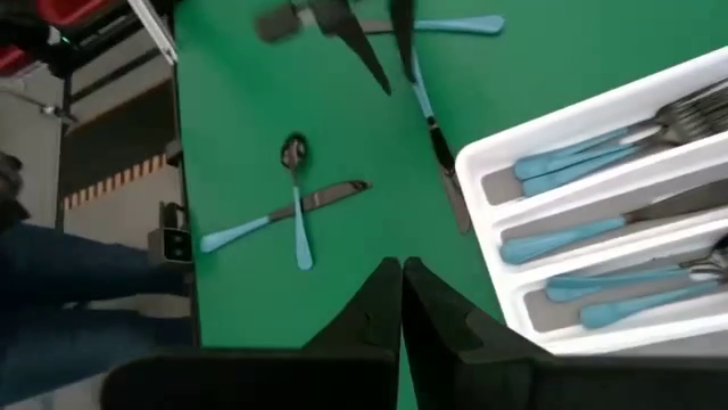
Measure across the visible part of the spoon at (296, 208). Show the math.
True size ≈ 16.4 cm
Edges: (293, 133), (299, 268)
Size in the image = √((299 − 293)² + (268 − 133)²) = 135 px
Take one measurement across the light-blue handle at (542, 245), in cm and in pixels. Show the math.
True size ≈ 8.6 cm
Edges: (500, 254), (603, 233)
Size in the image = √((603 − 500)² + (254 − 233)²) = 105 px
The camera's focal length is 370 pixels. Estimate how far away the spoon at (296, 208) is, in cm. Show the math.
Depth = focal length × true size / size in the image = 370 × 16.4 / 135 = 44.9 cm
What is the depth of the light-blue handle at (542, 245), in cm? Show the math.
Depth = focal length × true size / size in the image = 370 × 8.6 / 105 = 30.3 cm
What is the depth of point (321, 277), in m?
0.40
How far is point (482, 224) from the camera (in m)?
0.32
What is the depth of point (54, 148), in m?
2.28
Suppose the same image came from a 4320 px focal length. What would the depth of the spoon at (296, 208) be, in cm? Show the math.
Depth = focal length × true size / size in the image = 4320 × 16.4 / 135 = 524.8 cm
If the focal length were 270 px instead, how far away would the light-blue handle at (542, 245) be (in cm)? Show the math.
Depth = focal length × true size / size in the image = 270 × 8.6 / 105 = 22.1 cm
